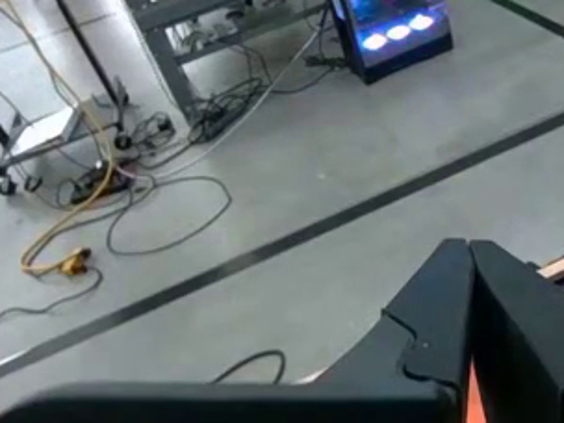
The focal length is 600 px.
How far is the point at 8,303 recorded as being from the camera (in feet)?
7.467

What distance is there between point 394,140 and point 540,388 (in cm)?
224.4

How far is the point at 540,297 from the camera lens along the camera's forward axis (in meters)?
0.077

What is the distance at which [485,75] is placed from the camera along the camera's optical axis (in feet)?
7.861

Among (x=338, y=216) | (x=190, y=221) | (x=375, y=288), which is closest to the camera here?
(x=375, y=288)

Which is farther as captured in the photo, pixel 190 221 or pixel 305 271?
pixel 190 221

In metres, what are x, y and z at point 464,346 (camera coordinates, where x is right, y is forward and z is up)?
(0.021, 0.067, -0.015)

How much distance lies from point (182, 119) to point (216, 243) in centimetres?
105.3

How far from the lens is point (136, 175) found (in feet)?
8.868

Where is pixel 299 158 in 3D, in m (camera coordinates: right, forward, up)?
(0.076, 2.371, 0.207)

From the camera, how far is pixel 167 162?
2.720m

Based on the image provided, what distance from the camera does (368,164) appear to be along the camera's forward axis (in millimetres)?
2190

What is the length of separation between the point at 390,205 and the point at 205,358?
2.393 ft

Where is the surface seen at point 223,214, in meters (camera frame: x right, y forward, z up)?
(-0.196, 2.253, -0.007)

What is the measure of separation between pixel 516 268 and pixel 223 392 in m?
0.063

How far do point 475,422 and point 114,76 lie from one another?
321.2 centimetres

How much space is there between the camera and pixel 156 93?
324.1cm

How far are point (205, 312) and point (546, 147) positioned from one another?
121.1cm

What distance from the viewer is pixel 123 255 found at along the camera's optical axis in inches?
89.34

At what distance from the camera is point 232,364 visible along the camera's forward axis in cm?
168.2

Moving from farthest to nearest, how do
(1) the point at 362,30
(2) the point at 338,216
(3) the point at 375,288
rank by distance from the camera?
(1) the point at 362,30 → (2) the point at 338,216 → (3) the point at 375,288

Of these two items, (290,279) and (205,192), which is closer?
(290,279)

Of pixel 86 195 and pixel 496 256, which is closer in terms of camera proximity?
pixel 496 256
